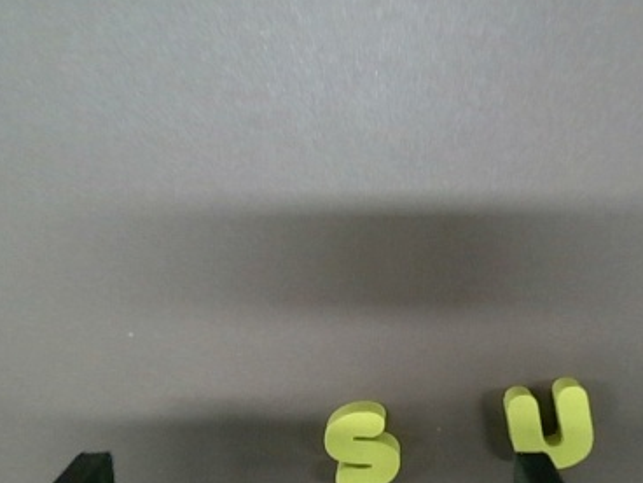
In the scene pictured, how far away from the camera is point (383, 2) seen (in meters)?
0.187

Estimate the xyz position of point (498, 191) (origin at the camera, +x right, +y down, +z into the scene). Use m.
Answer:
(0.051, -0.014, 0.192)

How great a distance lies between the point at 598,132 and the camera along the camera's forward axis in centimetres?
18.7

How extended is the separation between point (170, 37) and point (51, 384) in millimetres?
110

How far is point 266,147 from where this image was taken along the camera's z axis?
0.642ft

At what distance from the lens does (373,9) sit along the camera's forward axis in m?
0.187

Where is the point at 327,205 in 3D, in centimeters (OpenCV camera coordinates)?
(0.2, -1.1, 19.7)

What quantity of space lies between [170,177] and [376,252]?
6.4 cm

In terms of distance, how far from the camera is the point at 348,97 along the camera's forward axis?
19.2 cm

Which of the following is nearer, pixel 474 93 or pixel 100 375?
pixel 474 93

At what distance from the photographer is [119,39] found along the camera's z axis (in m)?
0.195

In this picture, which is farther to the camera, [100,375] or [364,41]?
[100,375]

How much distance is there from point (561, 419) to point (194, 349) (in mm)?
110

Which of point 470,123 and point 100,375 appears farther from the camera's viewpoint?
point 100,375

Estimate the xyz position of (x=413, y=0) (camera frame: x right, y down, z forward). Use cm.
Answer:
(2.6, -6.8, 18.6)

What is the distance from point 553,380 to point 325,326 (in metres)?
0.069

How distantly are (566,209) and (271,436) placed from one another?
0.111 m

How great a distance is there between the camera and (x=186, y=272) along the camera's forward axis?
20.3 centimetres

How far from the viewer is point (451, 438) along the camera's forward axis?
0.672 feet

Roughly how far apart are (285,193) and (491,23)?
0.076 m

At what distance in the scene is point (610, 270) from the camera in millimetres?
193
